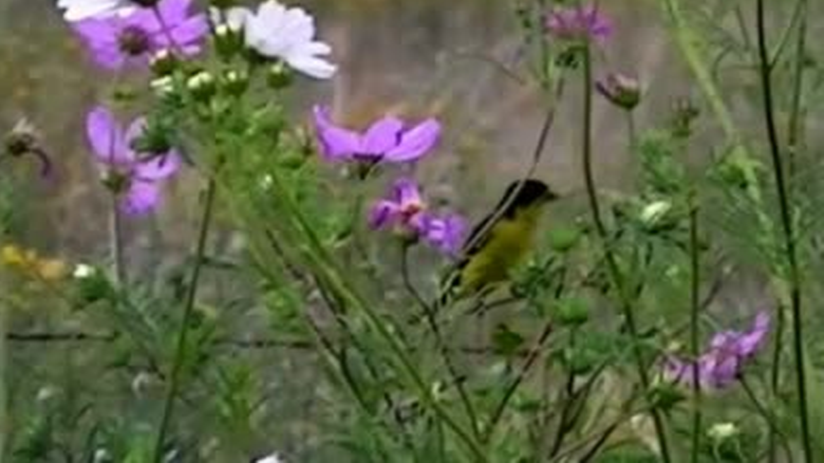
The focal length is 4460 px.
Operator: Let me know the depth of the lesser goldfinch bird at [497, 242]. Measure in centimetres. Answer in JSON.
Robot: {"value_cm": 224}
